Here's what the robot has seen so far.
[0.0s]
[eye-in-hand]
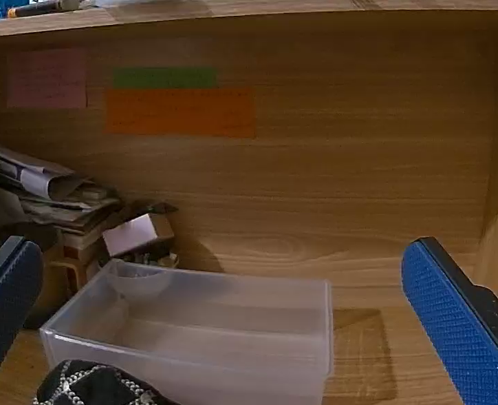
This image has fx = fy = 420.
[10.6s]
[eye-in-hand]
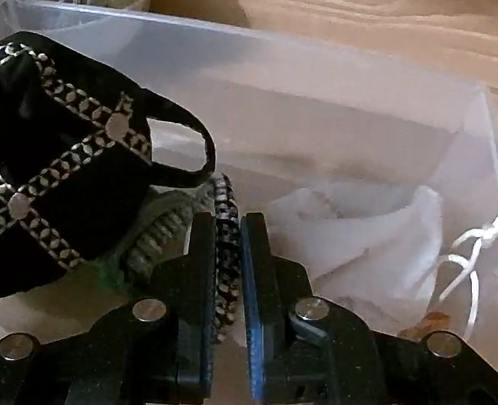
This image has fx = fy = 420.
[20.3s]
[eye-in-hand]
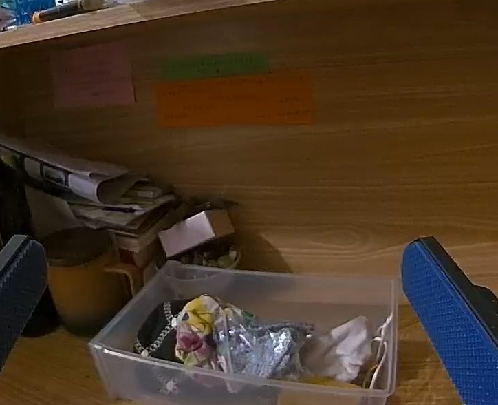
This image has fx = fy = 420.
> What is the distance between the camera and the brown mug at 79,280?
441mm.
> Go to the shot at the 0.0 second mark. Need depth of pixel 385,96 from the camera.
498mm.
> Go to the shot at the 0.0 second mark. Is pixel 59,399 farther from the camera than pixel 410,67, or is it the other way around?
Pixel 410,67.
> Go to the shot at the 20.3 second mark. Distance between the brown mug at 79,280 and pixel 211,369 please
201mm.
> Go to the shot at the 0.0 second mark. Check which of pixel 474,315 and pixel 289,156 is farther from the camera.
Pixel 289,156.
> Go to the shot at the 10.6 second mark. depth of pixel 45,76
117mm.
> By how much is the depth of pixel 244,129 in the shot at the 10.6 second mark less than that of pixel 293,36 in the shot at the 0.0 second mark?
268mm.
